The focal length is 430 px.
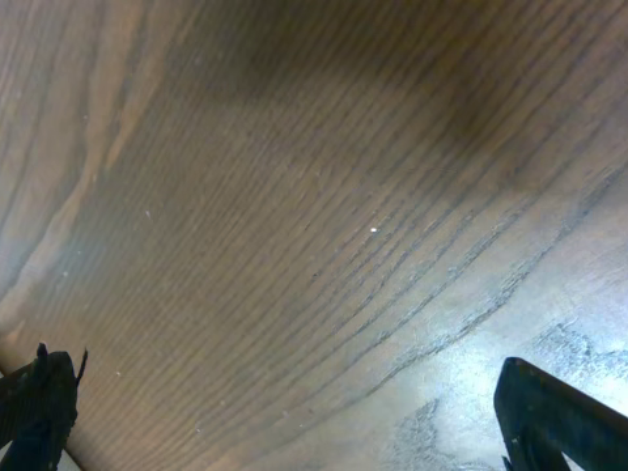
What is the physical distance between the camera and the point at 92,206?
22.0 centimetres

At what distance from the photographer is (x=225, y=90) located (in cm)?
17.5

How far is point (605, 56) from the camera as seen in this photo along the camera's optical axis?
0.13 meters

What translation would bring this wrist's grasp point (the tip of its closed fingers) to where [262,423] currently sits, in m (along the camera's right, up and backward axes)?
(-0.020, -0.060, -0.118)

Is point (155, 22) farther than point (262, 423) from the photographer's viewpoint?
No

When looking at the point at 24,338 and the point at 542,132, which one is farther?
the point at 24,338

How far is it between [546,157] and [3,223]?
293 millimetres

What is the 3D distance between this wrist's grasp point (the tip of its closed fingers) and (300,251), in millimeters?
90

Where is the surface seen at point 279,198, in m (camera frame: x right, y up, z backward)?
(-0.015, 0.016, -0.178)

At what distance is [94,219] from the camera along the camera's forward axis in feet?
0.73

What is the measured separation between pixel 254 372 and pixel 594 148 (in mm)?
165

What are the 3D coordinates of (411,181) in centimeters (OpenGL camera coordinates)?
(3.5, 2.0, -15.7)

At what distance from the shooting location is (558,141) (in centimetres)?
13.8

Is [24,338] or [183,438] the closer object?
[183,438]

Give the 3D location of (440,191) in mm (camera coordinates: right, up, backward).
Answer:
(45, 16, -154)

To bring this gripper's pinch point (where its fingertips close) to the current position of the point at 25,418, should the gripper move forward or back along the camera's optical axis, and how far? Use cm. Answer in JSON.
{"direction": "back", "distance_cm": 2.0}

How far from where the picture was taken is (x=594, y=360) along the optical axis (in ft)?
0.49

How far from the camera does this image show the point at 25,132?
22.6 centimetres

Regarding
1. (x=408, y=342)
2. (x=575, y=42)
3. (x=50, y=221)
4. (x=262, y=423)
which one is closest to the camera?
(x=575, y=42)

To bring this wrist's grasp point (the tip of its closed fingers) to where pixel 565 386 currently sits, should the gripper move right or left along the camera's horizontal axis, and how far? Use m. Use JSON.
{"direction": "right", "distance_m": 0.053}

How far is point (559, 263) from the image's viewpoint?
0.480 ft

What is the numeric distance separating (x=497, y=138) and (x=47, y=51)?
0.21 m

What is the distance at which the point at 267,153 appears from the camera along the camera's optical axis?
0.17 meters

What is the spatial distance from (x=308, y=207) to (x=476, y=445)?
0.12m

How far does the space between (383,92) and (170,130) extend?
9.7 cm

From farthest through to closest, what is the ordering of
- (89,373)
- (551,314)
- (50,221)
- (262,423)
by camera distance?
(89,373) → (50,221) → (262,423) → (551,314)
